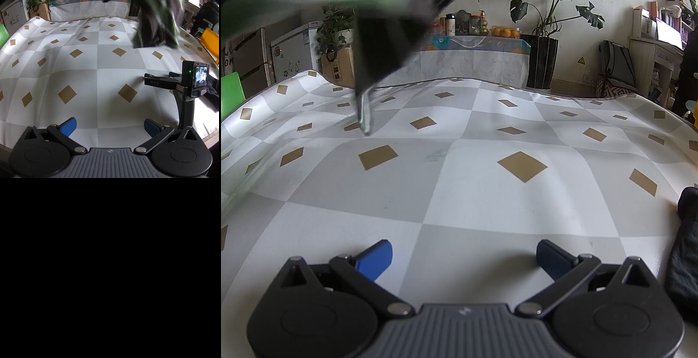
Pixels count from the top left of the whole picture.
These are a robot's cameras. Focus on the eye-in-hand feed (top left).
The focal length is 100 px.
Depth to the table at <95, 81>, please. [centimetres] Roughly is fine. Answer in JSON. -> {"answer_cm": 33}
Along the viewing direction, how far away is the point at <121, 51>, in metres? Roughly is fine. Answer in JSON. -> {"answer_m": 0.42}
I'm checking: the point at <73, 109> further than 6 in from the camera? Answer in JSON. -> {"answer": true}
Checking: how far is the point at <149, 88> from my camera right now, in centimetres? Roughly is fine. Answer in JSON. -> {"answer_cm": 32}
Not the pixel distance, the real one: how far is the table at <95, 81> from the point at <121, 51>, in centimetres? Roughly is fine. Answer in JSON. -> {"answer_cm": 19}
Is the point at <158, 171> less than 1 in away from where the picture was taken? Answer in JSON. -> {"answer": false}
